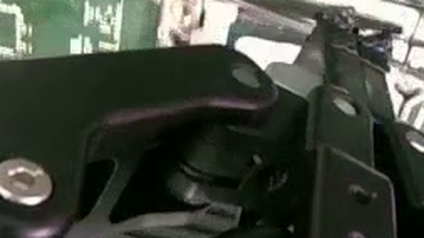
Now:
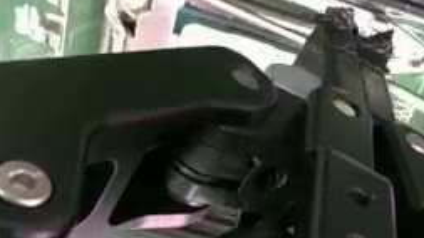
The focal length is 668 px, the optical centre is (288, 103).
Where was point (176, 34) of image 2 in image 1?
hidden
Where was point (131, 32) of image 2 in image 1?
hidden
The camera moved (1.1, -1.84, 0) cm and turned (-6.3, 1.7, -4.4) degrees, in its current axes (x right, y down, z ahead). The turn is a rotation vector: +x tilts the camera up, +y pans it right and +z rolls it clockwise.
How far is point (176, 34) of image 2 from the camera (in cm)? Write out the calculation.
In image 1: hidden, so can't triangulate
Depth ≈ 18.9 cm
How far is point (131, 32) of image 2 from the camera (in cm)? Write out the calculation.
In image 1: hidden, so can't triangulate
Depth ≈ 19.3 cm
